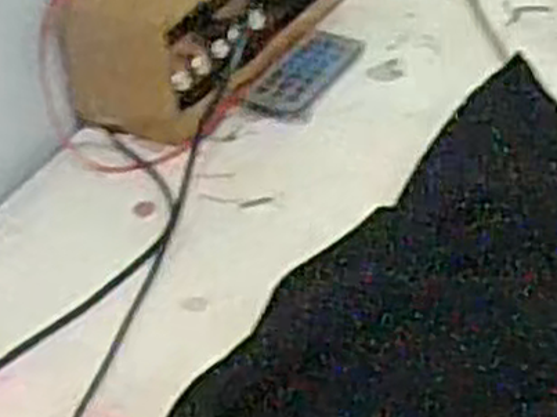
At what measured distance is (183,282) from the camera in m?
0.509

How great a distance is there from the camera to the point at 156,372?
467mm

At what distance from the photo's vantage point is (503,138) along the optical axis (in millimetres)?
536

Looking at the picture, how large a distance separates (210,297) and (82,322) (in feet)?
0.195

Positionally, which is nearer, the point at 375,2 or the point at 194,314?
the point at 194,314

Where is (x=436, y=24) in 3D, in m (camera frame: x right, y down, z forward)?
(0.097, -0.114, 0.656)

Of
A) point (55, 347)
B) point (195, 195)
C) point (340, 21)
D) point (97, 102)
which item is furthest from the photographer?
point (340, 21)

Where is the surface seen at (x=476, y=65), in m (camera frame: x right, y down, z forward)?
(0.115, -0.083, 0.616)

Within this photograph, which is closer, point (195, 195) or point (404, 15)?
point (195, 195)

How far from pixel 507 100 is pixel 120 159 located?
0.693ft

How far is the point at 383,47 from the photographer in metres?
0.643

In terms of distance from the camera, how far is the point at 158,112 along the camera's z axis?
1.910ft

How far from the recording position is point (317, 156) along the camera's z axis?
1.904ft

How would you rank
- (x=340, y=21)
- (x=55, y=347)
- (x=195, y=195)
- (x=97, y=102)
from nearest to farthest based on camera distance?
(x=55, y=347) < (x=195, y=195) < (x=97, y=102) < (x=340, y=21)

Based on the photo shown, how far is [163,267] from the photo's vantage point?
516 mm

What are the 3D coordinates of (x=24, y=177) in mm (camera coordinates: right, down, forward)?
(-134, -16, 581)

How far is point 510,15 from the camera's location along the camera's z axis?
639mm

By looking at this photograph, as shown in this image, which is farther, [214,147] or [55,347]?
[214,147]

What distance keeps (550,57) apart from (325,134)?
0.438ft

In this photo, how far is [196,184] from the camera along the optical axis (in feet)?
1.838

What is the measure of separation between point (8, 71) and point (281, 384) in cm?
25.6

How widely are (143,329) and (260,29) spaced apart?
23.2 centimetres

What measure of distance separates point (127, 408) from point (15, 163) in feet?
0.586
